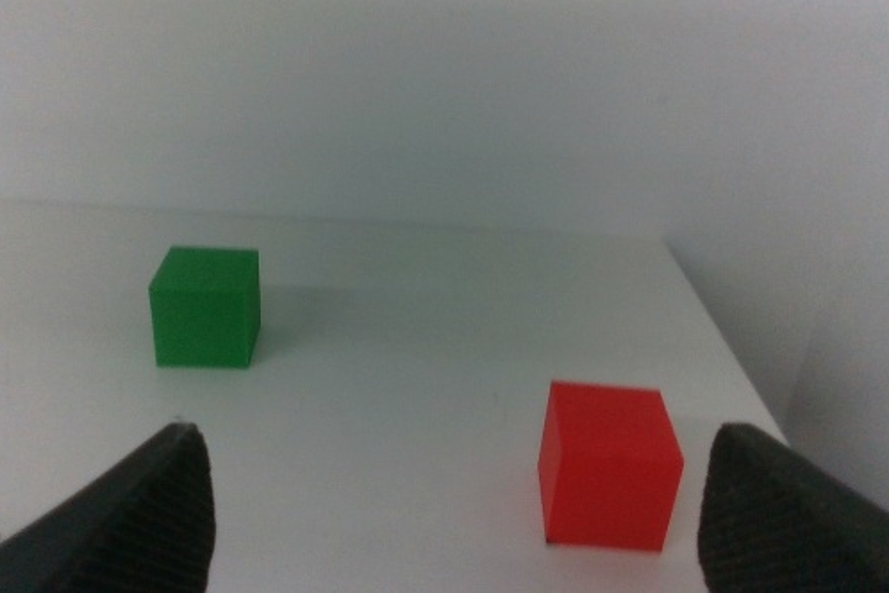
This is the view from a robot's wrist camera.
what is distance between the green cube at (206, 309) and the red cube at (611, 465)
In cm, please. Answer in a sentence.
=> It's about 22.8 centimeters.
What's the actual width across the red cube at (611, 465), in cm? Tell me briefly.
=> 6.2 centimeters wide.
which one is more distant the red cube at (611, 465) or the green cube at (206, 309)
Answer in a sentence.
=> It would be the green cube.
